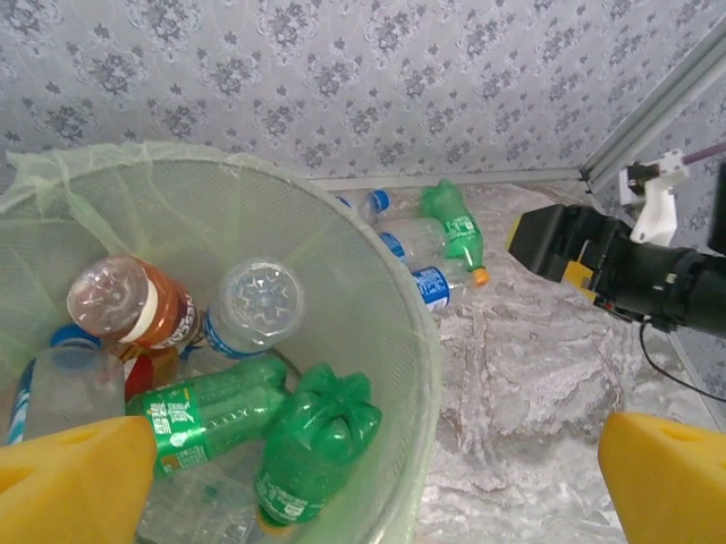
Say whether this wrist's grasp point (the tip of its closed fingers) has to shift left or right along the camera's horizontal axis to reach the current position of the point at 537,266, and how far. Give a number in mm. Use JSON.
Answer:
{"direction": "right", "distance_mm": 135}

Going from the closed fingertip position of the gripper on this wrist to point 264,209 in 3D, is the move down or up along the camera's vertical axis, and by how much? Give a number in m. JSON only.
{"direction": "up", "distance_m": 0.080}

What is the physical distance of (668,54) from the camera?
0.641 meters

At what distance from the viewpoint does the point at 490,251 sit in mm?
674

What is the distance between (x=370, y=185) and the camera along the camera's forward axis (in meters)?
0.694

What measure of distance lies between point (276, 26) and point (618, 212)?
2.262 ft

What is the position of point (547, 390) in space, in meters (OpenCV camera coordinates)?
(0.235, 0.155, 0.582)

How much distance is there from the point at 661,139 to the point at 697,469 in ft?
2.747

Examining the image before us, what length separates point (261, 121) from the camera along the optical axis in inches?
21.94

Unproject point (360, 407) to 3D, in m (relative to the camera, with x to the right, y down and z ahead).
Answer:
(-0.005, 0.082, 0.270)

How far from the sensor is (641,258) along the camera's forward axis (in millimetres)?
340

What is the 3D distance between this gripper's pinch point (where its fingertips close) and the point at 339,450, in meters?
0.176

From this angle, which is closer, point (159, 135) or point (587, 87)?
point (159, 135)

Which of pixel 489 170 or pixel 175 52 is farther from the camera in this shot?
pixel 489 170

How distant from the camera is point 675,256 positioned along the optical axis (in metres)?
0.324

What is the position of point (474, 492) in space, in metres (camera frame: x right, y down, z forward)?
(0.120, 0.248, 0.498)

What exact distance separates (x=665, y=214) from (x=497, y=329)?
292mm

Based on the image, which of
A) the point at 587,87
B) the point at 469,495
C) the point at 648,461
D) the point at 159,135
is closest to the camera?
the point at 648,461

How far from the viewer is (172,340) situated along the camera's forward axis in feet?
1.137

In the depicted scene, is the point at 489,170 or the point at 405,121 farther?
the point at 489,170

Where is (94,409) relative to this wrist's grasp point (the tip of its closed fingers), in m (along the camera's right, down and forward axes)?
(-0.152, 0.040, 0.149)

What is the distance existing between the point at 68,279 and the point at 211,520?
20.1cm

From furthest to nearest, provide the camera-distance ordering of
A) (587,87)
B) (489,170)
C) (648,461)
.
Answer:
(489,170) → (587,87) → (648,461)

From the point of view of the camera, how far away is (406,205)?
679mm

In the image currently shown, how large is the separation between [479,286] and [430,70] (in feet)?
0.970

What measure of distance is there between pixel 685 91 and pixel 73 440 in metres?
0.856

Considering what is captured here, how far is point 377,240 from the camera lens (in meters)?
0.281
